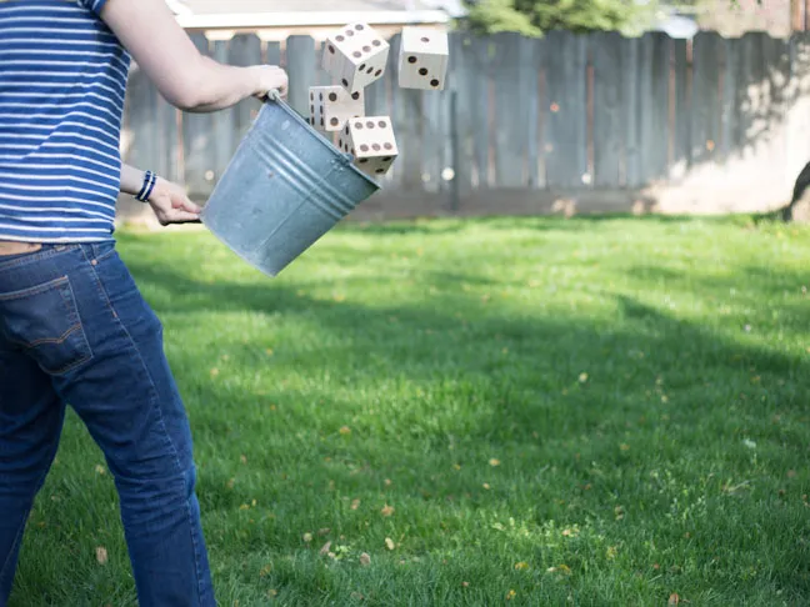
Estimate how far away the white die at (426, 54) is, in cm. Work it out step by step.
Opposite edges: (423, 26), (423, 89)
Real size ≈ 17.7 cm
Size in the image = 89 − 26 = 63 px
Focal length ≈ 1010 px
Distance from the camera = focal length × real size ÷ size in the image = 1010 × 17.7 ÷ 63 = 283.8 cm
